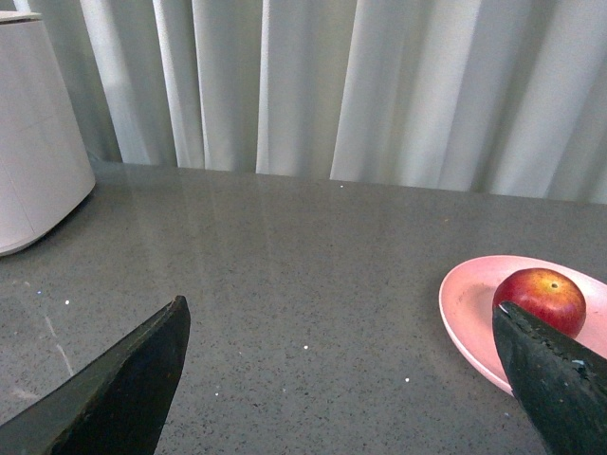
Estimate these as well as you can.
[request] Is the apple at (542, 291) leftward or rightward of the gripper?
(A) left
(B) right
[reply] (B)
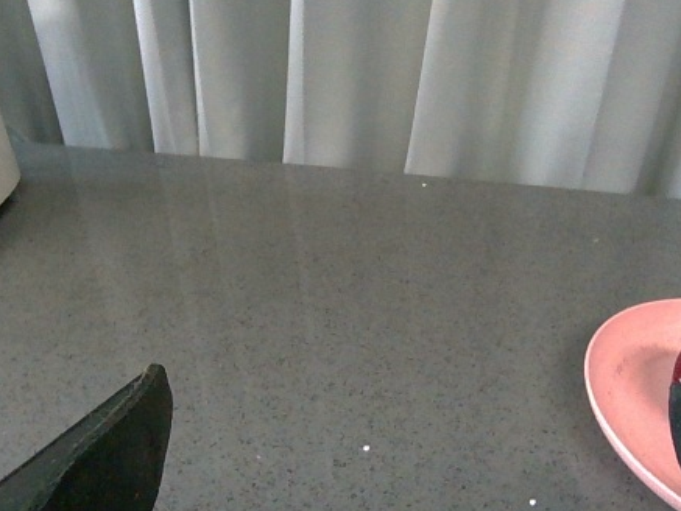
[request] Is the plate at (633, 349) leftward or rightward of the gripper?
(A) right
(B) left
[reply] (A)
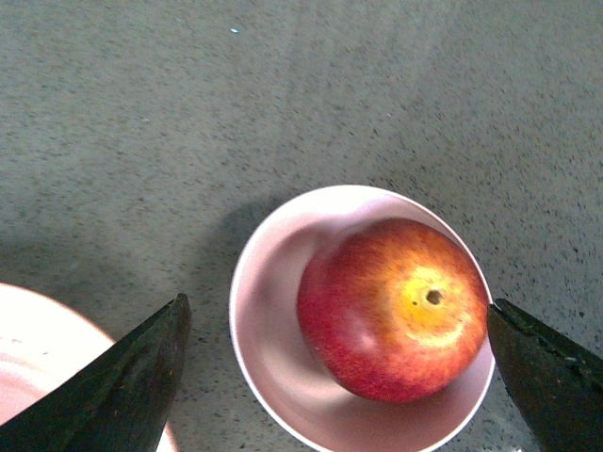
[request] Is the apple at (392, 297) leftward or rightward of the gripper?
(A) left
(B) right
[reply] (B)
